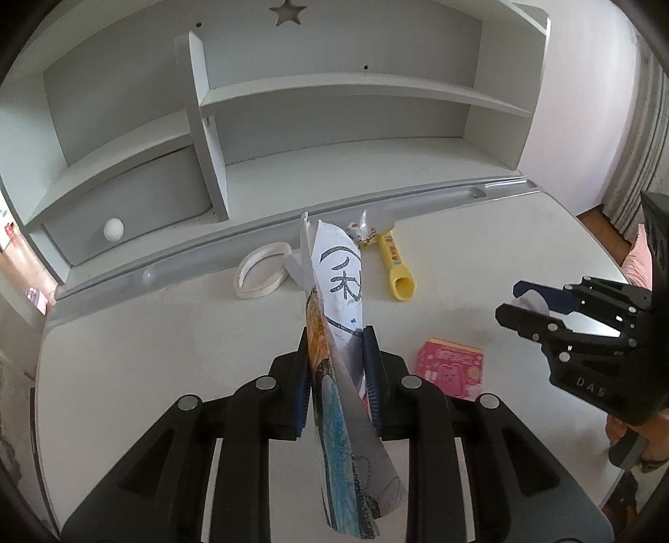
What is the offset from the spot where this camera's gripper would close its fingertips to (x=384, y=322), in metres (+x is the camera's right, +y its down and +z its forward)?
(0.036, 0.001, 0.048)

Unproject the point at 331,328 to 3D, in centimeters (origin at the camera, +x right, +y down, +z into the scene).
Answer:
(-0.1, 2.4, 10.8)

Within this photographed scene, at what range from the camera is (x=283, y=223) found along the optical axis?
0.826ft

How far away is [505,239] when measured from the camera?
0.242m

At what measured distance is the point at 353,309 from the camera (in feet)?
0.397

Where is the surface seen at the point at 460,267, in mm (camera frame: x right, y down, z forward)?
(115, -4, 213)

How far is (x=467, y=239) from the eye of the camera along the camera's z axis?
0.789ft

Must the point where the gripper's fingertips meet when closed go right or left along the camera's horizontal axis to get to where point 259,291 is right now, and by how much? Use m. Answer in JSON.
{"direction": "left", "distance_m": 0.057}

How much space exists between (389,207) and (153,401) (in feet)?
0.936

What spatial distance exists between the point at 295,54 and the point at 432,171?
260 mm

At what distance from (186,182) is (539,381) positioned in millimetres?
367

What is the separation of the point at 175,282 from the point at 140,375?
0.090 meters

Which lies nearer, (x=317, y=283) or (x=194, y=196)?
(x=317, y=283)

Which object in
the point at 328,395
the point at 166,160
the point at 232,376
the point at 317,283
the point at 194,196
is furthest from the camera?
the point at 194,196

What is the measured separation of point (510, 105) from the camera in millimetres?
267

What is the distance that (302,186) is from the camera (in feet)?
0.970

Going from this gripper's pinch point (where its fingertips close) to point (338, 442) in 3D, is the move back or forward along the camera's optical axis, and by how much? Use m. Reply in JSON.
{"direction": "back", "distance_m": 0.067}

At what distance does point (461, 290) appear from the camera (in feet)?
0.645

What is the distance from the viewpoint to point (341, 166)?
332 millimetres

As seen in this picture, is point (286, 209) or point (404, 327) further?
point (286, 209)

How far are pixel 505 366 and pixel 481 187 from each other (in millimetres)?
270

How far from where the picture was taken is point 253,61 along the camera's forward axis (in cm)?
24.1

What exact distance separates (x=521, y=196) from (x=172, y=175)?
47.0 cm

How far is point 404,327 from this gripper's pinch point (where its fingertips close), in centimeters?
6.8

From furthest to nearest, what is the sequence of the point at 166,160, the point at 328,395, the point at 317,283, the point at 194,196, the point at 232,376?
the point at 194,196 → the point at 166,160 → the point at 232,376 → the point at 317,283 → the point at 328,395

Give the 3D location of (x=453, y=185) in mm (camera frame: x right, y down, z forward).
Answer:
(163, -120, 311)

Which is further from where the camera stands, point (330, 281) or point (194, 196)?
point (194, 196)
